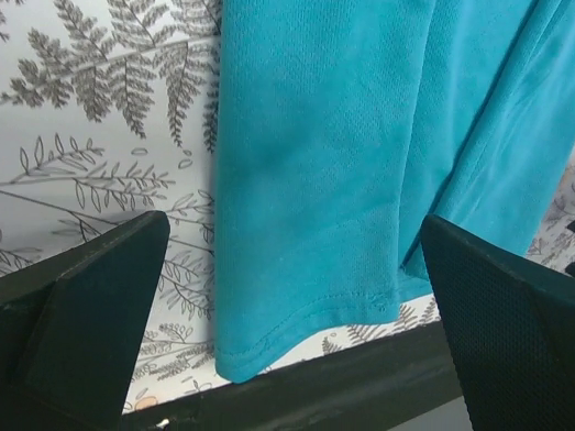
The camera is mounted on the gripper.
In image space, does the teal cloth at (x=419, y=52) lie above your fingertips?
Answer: yes
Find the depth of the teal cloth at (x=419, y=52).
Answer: approx. 174 millimetres
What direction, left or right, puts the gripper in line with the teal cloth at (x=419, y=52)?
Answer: right
